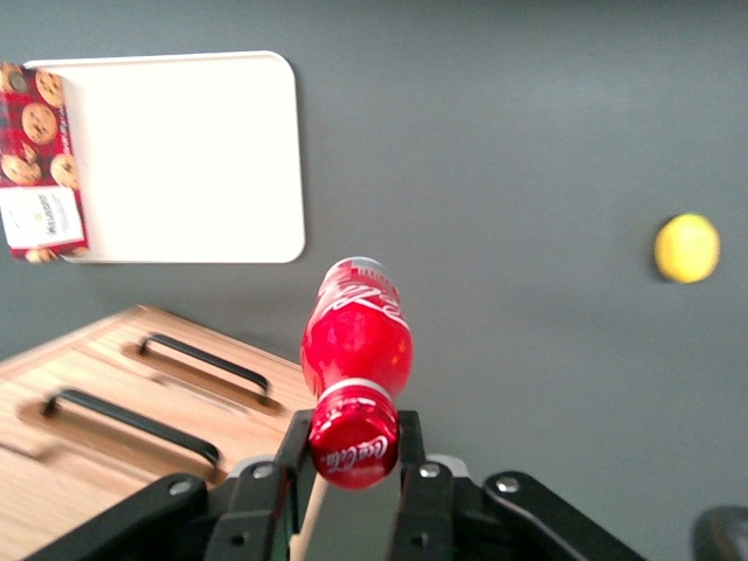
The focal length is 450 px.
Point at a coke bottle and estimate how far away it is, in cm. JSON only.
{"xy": [357, 345], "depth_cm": 17.1}
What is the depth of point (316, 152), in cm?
57.9
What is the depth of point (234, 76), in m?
0.56
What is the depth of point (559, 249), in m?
0.58
